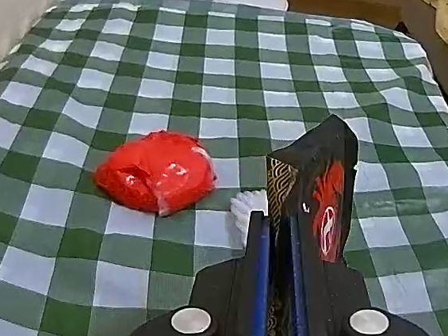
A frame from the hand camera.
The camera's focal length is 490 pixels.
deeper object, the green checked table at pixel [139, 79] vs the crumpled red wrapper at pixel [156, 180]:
green checked table
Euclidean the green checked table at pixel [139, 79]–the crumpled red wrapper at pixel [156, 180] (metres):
0.17
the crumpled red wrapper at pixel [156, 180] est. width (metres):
0.08
